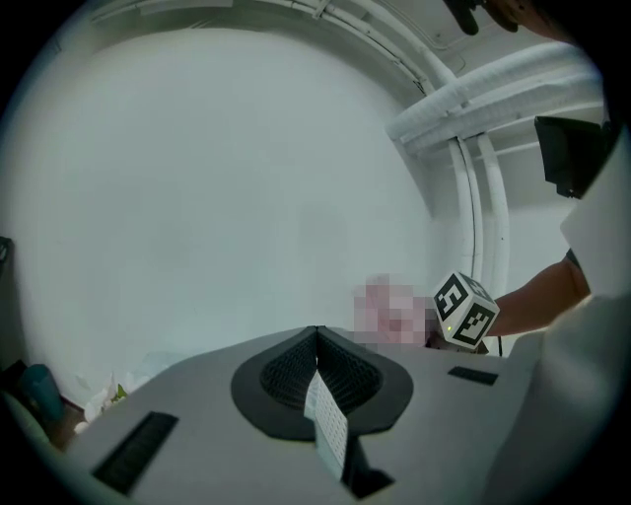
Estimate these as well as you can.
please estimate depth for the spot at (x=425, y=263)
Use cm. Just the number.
83.3
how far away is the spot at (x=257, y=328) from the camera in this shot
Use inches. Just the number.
17.2
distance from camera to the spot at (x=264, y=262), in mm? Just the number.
445
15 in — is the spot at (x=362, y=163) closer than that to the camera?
no
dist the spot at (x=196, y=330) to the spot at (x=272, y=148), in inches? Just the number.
25.5
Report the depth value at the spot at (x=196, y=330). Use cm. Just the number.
35.8
